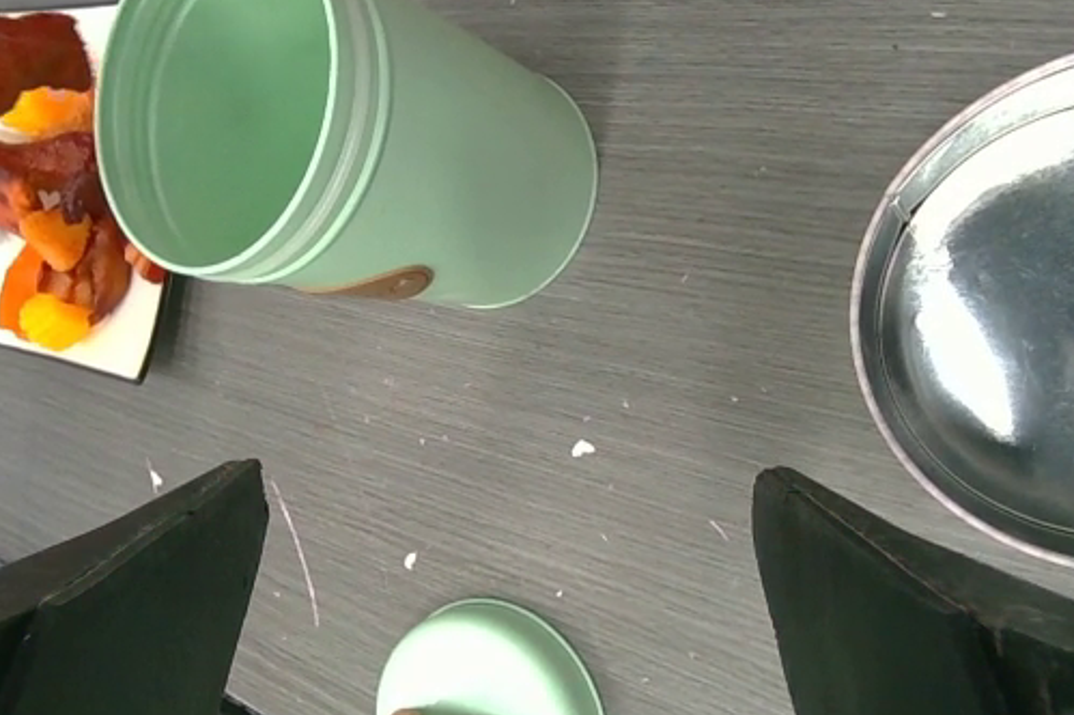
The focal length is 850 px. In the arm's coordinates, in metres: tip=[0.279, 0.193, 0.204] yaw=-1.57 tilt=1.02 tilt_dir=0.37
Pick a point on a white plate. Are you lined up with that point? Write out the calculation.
White plate: pixel (115, 349)
Where the gripper would land if lowered vertically: (771, 449)
Offset right in the picture ≈ -0.364 m
Offset up in the picture ≈ 0.049 m
Picture right, in the arm's axes = (cos(yaw), sin(yaw)) = (cos(-1.57), sin(-1.57)) = (0.001, -1.000)
Picture up, in the arm's axes = (-sin(yaw), cos(yaw)) = (1.000, 0.001)
Move = offset right · picture right + offset up · picture up = -0.364 · (0.001, -1.000) + 0.049 · (1.000, 0.001) = (0.049, 0.364) m
New position = tip + move = (0.279, 0.193) + (0.049, 0.364) = (0.328, 0.557) m
Length of the move = √(0.049² + 0.364²) = 0.367 m
Lined up (within 0.02 m)? 0.367 ≥ 0.02, so no
